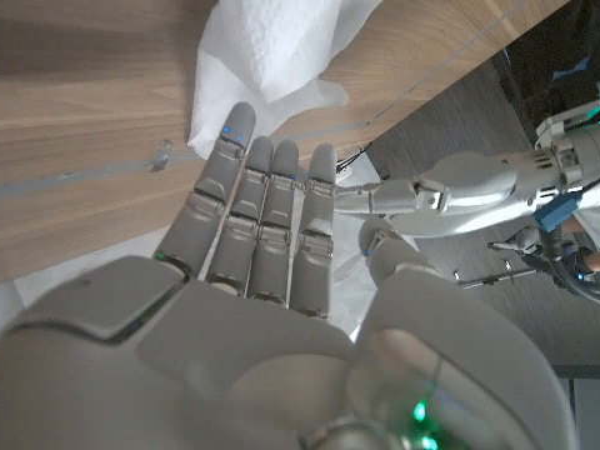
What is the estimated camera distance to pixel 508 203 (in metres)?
0.223

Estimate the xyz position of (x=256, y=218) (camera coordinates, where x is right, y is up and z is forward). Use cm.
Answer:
(-1.8, 0.2, 11.4)

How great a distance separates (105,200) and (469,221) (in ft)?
1.159

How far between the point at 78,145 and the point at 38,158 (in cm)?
2.5

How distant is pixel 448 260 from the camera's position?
1.820 m

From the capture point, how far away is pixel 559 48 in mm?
759

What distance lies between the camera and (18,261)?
314 millimetres

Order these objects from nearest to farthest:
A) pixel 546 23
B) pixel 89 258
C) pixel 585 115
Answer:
pixel 585 115
pixel 89 258
pixel 546 23

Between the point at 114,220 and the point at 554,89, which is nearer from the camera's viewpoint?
the point at 554,89

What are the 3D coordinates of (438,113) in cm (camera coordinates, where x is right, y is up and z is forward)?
(72.3, 54.3, 151.8)

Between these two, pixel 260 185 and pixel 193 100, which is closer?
pixel 260 185

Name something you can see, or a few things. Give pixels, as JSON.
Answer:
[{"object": "towel", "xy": [273, 51]}]

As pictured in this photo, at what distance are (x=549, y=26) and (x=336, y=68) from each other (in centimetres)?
82.2

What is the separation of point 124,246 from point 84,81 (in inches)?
14.10

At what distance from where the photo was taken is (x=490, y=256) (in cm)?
167.5

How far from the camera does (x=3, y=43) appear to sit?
0.117 m

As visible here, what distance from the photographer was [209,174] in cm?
11.1

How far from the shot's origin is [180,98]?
8.34 inches
